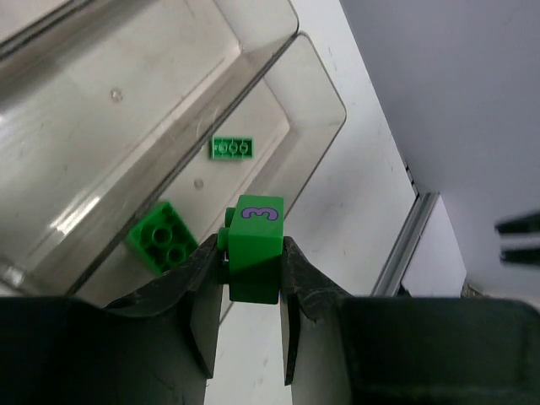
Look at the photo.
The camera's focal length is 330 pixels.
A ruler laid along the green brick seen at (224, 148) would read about 0.034 metres.
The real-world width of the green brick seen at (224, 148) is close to 0.016 metres.
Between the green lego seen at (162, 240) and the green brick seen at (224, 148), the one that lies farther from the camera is the green brick.
